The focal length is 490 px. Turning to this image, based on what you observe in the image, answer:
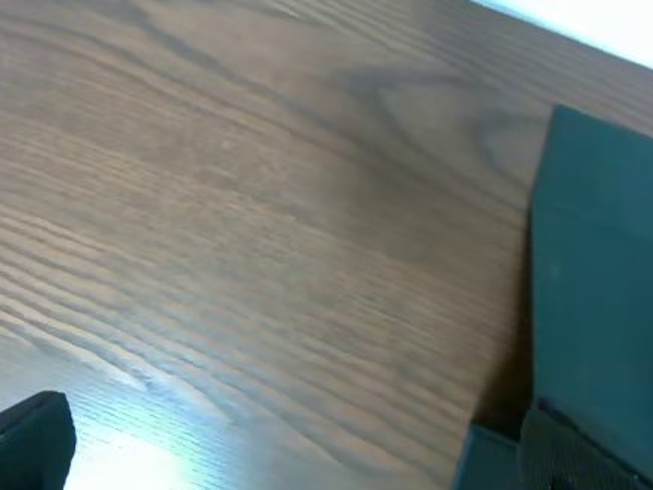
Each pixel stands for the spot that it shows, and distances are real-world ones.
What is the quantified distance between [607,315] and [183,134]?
11.99 inches

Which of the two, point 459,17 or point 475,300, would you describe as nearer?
point 475,300

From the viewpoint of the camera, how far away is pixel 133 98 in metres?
0.343

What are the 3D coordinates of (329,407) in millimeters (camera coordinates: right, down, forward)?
(1, 108, 324)

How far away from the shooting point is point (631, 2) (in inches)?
14.98

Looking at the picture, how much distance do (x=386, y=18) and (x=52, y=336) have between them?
0.332m

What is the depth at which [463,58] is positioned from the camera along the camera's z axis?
0.379 meters

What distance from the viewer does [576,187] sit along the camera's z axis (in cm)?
37.1

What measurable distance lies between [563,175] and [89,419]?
371mm

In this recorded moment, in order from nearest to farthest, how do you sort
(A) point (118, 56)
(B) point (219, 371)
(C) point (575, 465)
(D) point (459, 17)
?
(C) point (575, 465) < (B) point (219, 371) < (A) point (118, 56) < (D) point (459, 17)

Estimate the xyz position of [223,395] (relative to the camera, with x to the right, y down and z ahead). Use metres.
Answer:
(-0.068, 0.099, 0.317)

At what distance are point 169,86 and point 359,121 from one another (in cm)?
14.0

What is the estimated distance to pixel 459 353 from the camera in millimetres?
340

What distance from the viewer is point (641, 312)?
32.9 cm

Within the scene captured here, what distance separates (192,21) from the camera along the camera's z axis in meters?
0.358

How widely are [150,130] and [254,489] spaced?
9.96 inches

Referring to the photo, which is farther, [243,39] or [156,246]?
[243,39]

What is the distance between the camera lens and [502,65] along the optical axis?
0.381 m

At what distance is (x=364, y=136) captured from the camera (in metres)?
0.358

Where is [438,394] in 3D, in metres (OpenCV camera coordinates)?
(0.074, 0.100, 0.334)

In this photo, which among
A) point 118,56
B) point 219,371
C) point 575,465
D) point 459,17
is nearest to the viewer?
point 575,465

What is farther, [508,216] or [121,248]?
[508,216]

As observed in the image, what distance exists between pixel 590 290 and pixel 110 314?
1.032ft
